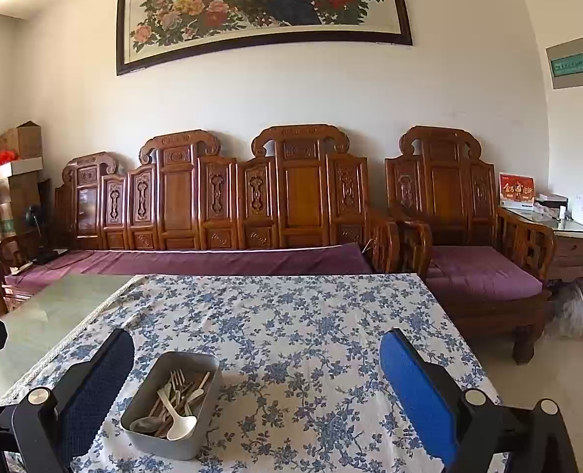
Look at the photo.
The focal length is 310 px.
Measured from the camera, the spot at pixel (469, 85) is one hundred forty-three centimetres away.
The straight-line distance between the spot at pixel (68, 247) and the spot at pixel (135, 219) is sixty-three centimetres.
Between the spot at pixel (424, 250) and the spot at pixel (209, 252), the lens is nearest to the spot at pixel (424, 250).
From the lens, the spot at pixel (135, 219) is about one hundred sixty-eight centimetres away.
